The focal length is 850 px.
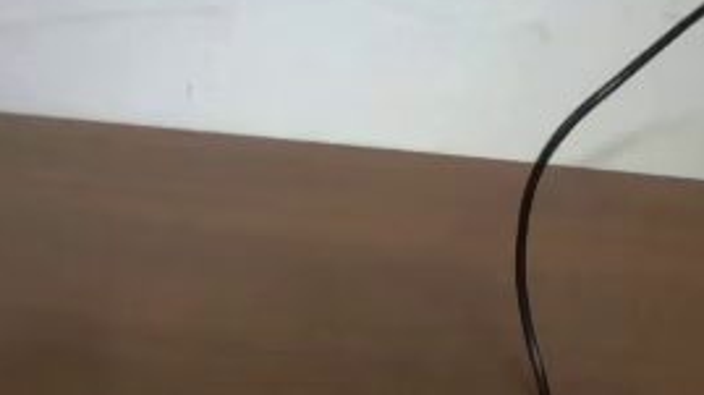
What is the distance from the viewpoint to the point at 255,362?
422 mm

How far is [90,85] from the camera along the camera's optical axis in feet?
2.37

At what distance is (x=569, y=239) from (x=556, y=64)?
140mm

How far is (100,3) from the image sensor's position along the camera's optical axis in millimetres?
686

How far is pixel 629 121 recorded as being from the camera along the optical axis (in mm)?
588

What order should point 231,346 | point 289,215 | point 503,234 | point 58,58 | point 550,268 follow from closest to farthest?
point 231,346, point 550,268, point 503,234, point 289,215, point 58,58

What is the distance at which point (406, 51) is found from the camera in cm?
62.1

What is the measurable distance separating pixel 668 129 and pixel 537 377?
0.27m

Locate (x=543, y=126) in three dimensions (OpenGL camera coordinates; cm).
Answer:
(14.0, 5.2, -61.1)

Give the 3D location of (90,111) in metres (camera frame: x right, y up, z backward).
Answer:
(-0.199, 0.066, -0.732)

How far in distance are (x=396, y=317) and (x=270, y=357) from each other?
0.07 metres

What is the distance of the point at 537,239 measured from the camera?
519mm

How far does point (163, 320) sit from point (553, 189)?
0.27 m

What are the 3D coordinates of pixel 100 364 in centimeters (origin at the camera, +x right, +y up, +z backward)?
(-11.6, -8.0, -43.0)

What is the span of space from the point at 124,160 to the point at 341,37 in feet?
0.59

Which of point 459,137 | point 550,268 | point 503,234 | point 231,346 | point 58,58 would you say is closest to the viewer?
point 231,346

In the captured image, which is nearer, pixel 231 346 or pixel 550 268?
pixel 231 346

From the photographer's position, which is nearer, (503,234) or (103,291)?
(103,291)

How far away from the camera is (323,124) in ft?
2.19

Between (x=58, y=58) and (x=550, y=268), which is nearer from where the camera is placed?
(x=550, y=268)

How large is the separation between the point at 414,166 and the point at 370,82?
2.75 inches

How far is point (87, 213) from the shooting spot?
58.2 cm

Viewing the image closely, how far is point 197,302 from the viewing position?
0.48 m
